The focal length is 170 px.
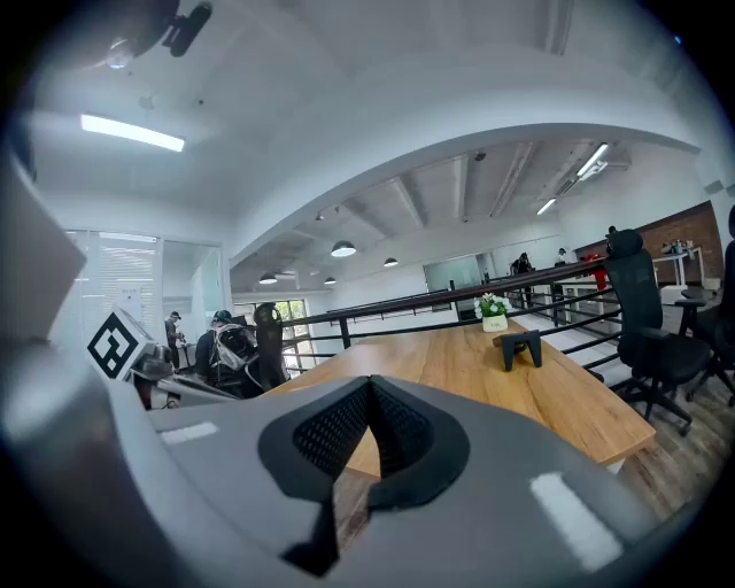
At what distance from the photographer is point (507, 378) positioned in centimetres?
37.4

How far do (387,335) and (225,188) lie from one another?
3.382 metres

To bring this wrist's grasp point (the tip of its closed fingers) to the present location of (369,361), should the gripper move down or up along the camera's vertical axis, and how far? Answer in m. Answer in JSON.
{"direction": "down", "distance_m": 0.269}

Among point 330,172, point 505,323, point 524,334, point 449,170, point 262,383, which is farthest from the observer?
point 449,170

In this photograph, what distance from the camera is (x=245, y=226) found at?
7.236ft

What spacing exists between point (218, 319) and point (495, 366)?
6.090ft

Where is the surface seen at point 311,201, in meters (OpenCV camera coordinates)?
(-0.587, -0.921, 1.597)

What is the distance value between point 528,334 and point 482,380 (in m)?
0.188

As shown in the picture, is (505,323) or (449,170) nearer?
(505,323)

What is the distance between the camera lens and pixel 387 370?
2.113 ft

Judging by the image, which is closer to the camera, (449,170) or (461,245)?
(449,170)

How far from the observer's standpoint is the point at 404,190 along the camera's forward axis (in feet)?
11.475

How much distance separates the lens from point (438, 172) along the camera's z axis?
3.064 metres

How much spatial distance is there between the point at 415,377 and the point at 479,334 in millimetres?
468

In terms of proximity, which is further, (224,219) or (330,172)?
(224,219)

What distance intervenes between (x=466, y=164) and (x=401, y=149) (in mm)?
2499

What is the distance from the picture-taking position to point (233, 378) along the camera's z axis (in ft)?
3.444

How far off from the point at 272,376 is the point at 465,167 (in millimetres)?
4331

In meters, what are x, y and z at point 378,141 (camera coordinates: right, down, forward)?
(0.075, -1.342, 1.264)

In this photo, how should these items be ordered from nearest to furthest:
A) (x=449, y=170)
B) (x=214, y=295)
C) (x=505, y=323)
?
(x=505, y=323), (x=214, y=295), (x=449, y=170)

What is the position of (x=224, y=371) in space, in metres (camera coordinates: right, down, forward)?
(-1.125, 0.611, 1.048)

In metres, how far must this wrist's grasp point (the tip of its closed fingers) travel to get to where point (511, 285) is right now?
1.216

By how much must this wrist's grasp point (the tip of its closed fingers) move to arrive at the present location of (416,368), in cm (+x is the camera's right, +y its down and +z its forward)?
(18.0, 22.9, 50.3)

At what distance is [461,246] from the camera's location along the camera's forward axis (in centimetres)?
483.5

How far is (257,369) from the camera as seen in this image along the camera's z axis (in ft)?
3.791

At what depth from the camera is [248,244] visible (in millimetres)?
2139

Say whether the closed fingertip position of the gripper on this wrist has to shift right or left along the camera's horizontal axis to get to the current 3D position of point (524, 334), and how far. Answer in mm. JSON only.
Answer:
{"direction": "right", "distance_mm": 448}
